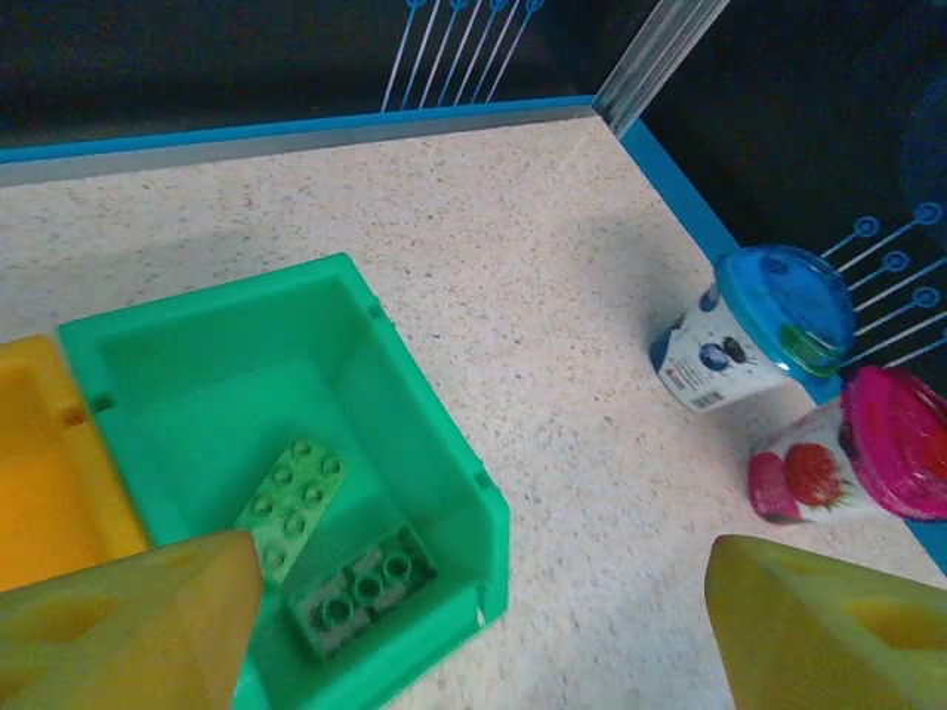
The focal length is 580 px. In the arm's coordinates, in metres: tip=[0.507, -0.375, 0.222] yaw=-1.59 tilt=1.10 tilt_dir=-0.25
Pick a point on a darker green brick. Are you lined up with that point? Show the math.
Darker green brick: pixel (363, 586)
Where the gripper would land if it went straight down: (290, 660)
Error right in the picture ≈ 0.024 m
Error up in the picture ≈ 0.030 m
Picture right, in the arm's axes = (cos(yaw), sin(yaw)) = (cos(-1.59), sin(-1.59)) = (-0.019, -1.000)
Picture up, in the arm's axes = (-sin(yaw), cos(yaw)) = (1.000, -0.019)
Move = error right · picture right + error up · picture up = 0.024 · (-0.019, -1.000) + 0.030 · (1.000, -0.019) = (0.030, -0.025) m
Target = tip + move = (0.507, -0.375) + (0.030, -0.025) = (0.537, -0.400) m
Distance to move = √(0.030² + (-0.025)²) = 0.039 m
Lined up (within 0.02 m)? 0.039 ≥ 0.02, so no
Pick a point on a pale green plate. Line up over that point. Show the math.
Pale green plate: pixel (293, 505)
Where the gripper would land if it went straight down: (290, 660)
Error right in the picture ≈ -0.012 m
Error up in the picture ≈ 0.062 m
Picture right, in the arm's axes = (cos(yaw), sin(yaw)) = (cos(-1.59), sin(-1.59)) = (-0.019, -1.000)
Picture up, in the arm's axes = (-sin(yaw), cos(yaw)) = (1.000, -0.019)
Move = error right · picture right + error up · picture up = -0.012 · (-0.019, -1.000) + 0.062 · (1.000, -0.019) = (0.062, 0.011) m
Target = tip + move = (0.507, -0.375) + (0.062, 0.011) = (0.569, -0.364) m
Distance to move = √(0.062² + 0.011²) = 0.063 m
Already lined up (within 0.02 m)? 0.063 ≥ 0.02, so no
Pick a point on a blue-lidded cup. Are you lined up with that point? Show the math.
Blue-lidded cup: pixel (755, 333)
Where the gripper would land if it went straight down: (290, 660)
Error right in the picture ≈ 0.224 m
Error up in the picture ≈ 0.177 m
Picture right, in the arm's axes = (cos(yaw), sin(yaw)) = (cos(-1.59), sin(-1.59)) = (-0.019, -1.000)
Picture up, in the arm's axes = (-sin(yaw), cos(yaw)) = (1.000, -0.019)
Move = error right · picture right + error up · picture up = 0.224 · (-0.019, -1.000) + 0.177 · (1.000, -0.019) = (0.173, -0.227) m
Target = tip + move = (0.507, -0.375) + (0.173, -0.227) = (0.680, -0.602) m
Distance to move = √(0.173² + (-0.227)²) = 0.285 m
Lined up (within 0.02 m)? 0.285 ≥ 0.02, so no
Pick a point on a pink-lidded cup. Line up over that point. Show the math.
Pink-lidded cup: pixel (851, 466)
Where the gripper would land if it went straight down: (290, 660)
Error right in the picture ≈ 0.285 m
Error up in the picture ≈ 0.107 m
Picture right, in the arm's axes = (cos(yaw), sin(yaw)) = (cos(-1.59), sin(-1.59)) = (-0.019, -1.000)
Picture up, in the arm's axes = (-sin(yaw), cos(yaw)) = (1.000, -0.019)
Move = error right · picture right + error up · picture up = 0.285 · (-0.019, -1.000) + 0.107 · (1.000, -0.019) = (0.102, -0.287) m
Target = tip + move = (0.507, -0.375) + (0.102, -0.287) = (0.609, -0.662) m
Distance to move = √(0.102² + (-0.287)²) = 0.305 m
Already lined up (within 0.02 m)? 0.305 ≥ 0.02, so no
